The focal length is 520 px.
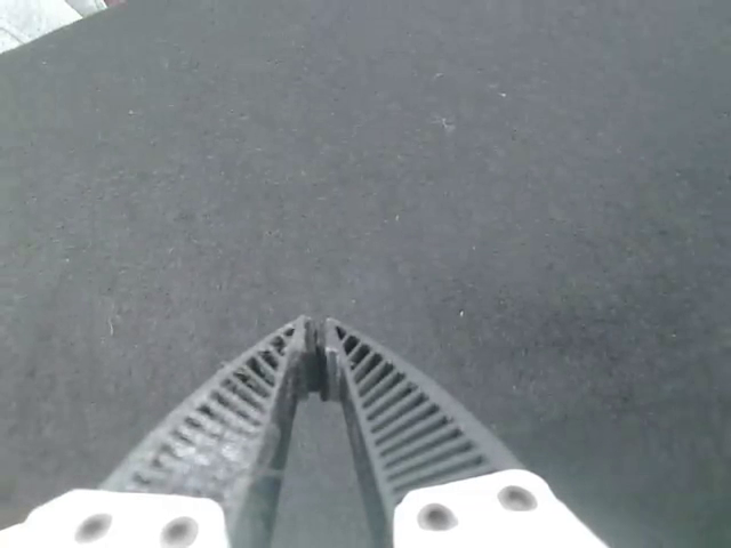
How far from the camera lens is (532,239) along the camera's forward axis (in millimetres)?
196

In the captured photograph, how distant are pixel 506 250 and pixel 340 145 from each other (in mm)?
86

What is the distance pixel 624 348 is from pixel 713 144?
90 millimetres

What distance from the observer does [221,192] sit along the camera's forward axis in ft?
0.756

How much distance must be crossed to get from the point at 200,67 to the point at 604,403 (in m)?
0.236

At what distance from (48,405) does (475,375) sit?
0.165 m

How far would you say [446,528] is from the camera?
0.074 m

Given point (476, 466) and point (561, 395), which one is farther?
point (561, 395)

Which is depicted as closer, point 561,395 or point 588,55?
point 561,395

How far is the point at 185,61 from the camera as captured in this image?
10.58 inches

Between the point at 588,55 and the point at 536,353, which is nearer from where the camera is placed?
the point at 536,353

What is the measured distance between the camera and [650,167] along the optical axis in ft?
0.652

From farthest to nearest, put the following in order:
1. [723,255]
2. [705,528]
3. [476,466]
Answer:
1. [723,255]
2. [705,528]
3. [476,466]

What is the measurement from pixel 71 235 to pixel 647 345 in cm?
23.8

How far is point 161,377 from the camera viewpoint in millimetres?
201

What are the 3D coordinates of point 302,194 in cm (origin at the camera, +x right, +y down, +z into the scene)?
(-2.4, -3.1, 22.2)

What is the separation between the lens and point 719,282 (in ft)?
0.583

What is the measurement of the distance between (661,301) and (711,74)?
10.3 centimetres

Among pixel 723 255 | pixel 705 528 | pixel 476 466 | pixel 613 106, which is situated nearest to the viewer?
pixel 476 466

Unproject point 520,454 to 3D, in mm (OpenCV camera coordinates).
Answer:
(52, 61, 168)

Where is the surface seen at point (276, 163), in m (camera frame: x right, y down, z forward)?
(-0.036, -0.045, 0.231)

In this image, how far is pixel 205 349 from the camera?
0.202 metres

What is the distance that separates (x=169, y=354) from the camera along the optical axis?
0.204m
